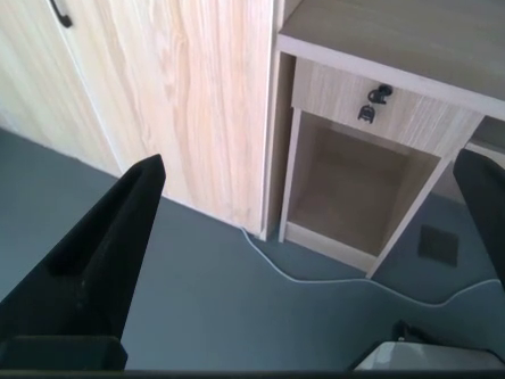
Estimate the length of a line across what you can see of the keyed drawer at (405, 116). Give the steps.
Actual span ≈ 27.4 cm
Opposite edges: (295, 80), (468, 138)
Span in pixels = √((468 - 295)² + (138 - 80)²) = 182 px
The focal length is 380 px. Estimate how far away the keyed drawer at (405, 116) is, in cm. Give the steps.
Depth = focal length × actual span / span in pixels = 380 × 27.4 / 182 = 57.2 cm
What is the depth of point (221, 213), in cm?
98.4
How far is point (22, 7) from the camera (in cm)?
68.7
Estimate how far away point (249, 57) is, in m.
0.578
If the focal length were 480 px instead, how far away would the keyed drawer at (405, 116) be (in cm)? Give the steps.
Depth = focal length × actual span / span in pixels = 480 × 27.4 / 182 = 72.3 cm
